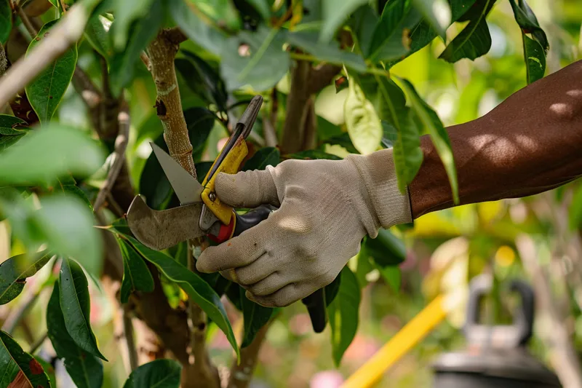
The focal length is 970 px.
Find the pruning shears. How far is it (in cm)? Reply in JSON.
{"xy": [207, 207], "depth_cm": 91.6}
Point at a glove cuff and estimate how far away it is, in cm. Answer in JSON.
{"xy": [383, 188], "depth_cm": 96.9}
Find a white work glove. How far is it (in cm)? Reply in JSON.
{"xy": [305, 223], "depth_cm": 93.4}
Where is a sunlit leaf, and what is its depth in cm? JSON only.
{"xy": [189, 287], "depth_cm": 87.6}
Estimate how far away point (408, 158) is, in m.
0.718
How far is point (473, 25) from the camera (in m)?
0.931
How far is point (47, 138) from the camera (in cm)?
58.3
